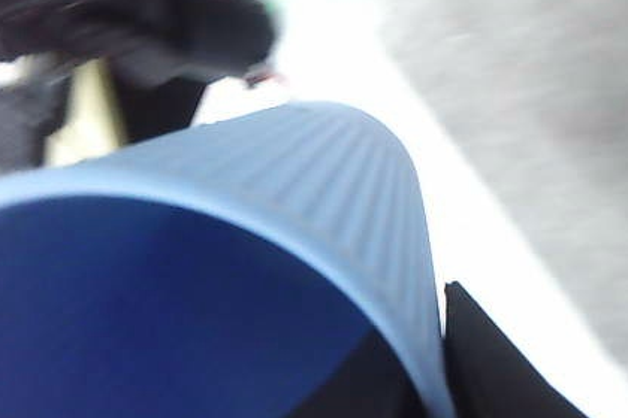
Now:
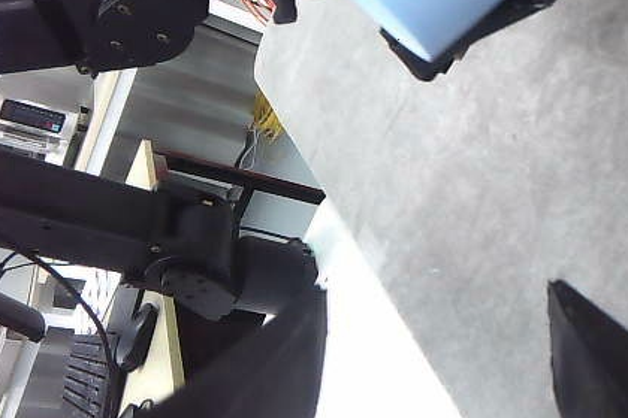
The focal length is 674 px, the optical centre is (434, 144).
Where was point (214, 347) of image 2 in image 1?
[157, 107]
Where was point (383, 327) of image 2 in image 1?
[385, 105]
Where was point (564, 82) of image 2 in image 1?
out of view
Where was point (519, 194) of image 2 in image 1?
out of view
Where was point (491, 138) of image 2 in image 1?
out of view
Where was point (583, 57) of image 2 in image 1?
out of view
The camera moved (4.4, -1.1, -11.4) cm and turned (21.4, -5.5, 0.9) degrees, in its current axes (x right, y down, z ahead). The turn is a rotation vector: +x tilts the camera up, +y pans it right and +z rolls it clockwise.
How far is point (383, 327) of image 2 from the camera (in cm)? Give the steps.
Same point in image 1: (385, 105)
Lens distortion: small
With the camera's turn undone = (385, 105) rotated by (-21.4, 5.5, -0.9) degrees = (451, 364)
Disparity in x = 451 - 383 = 68 px
Pixels from centre = 451 - 434 = 17 px
Depth = (focal length · move right - pixels from centre · move ahead) / disparity = (674 · 4.4 - 17 · (-11.4)) / 68 = (2965.6 - (-193.8)) / 68 = 3159.4 / 68 = 46.5 cm
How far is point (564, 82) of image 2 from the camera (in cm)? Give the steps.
Same point in image 1: out of view, so can't triangulate
Depth by eye ≈ 37.7 cm
